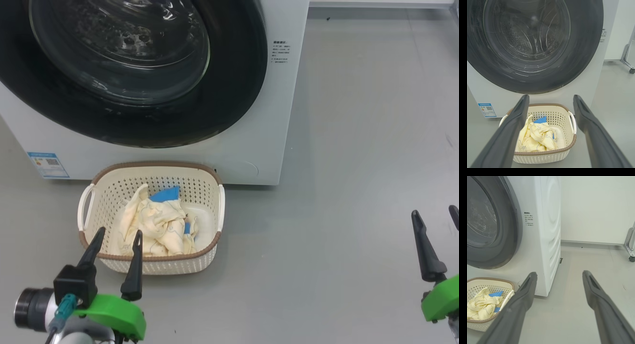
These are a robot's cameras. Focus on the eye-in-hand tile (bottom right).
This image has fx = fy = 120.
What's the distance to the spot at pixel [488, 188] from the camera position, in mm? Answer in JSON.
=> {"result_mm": 367}
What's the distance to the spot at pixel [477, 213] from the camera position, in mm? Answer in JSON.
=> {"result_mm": 498}
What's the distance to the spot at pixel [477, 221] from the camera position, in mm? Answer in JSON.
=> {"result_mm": 523}
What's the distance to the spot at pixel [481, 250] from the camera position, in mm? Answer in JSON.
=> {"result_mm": 527}
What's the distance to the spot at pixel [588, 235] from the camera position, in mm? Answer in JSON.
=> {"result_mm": 1033}
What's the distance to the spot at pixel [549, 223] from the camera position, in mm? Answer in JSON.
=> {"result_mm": 525}
